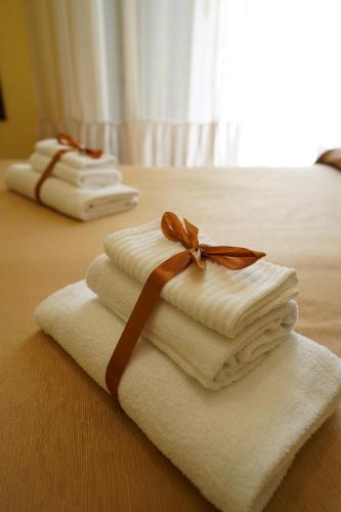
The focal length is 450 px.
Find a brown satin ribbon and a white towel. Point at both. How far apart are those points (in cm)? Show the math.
Brown satin ribbon: at (163, 278), depth ≈ 48.7 cm
White towel: at (193, 334), depth ≈ 45.9 cm
Gap across the image ≈ 6.4 cm
Depth gap = 48.7 − 45.9 = 2.8 cm
Total distance = √(gap across the image² + depth gap²) = √(6.4² + 2.8²) = 7.0 cm
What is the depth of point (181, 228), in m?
0.562
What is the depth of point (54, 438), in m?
0.467
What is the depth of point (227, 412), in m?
0.433
